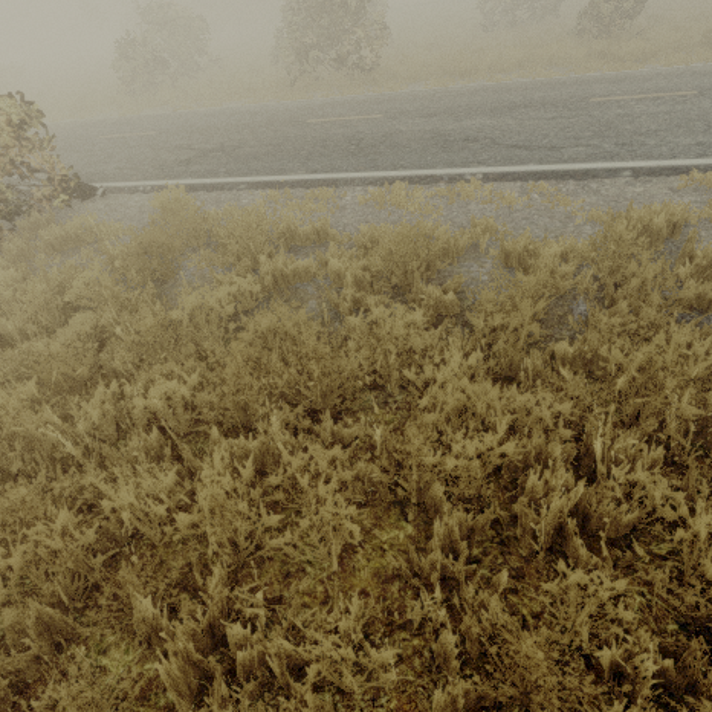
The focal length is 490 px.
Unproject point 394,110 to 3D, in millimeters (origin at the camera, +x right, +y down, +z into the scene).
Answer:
(848, -5603, 10856)

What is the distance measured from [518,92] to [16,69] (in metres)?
32.2

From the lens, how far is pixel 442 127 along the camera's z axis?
9.29 metres

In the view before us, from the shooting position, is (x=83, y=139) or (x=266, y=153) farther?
(x=83, y=139)

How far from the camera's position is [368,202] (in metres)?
7.26

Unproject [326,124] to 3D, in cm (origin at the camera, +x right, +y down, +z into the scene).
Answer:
(-69, -516, 1046)

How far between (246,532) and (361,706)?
1.11 metres

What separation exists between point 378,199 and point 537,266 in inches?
116

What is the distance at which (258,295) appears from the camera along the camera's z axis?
16.7 ft

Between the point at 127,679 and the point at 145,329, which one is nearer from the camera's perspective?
the point at 127,679

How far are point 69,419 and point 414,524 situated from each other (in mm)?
2872

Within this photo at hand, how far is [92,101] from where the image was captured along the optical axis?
17.8 metres

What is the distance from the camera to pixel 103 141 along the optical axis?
11.5m

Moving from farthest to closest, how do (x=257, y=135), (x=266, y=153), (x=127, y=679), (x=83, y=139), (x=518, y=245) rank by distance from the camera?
1. (x=83, y=139)
2. (x=257, y=135)
3. (x=266, y=153)
4. (x=518, y=245)
5. (x=127, y=679)

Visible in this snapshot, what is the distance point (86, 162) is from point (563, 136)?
31.7 ft

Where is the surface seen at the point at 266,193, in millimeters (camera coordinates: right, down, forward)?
(-1527, -2747, 7906)

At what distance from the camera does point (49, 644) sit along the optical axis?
270 centimetres

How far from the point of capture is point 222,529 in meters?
3.07

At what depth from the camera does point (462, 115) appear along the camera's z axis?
987 centimetres

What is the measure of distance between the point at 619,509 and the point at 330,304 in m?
3.13

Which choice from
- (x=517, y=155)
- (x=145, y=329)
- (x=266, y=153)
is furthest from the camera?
(x=266, y=153)

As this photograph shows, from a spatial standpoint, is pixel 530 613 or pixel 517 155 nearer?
pixel 530 613

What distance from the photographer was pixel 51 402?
13.5 ft
